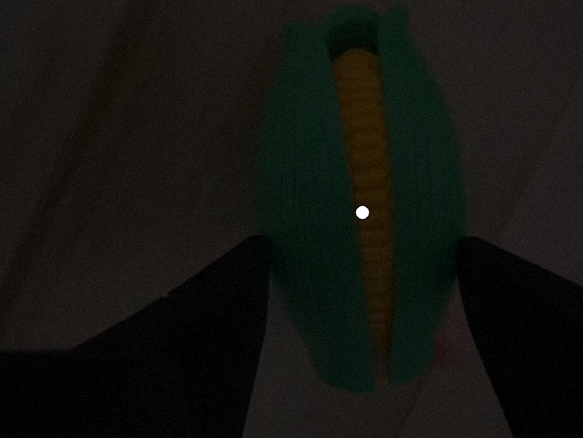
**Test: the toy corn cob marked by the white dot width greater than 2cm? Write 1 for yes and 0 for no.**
1

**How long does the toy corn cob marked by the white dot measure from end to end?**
8.9cm

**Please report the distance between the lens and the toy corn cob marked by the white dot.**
9.7cm

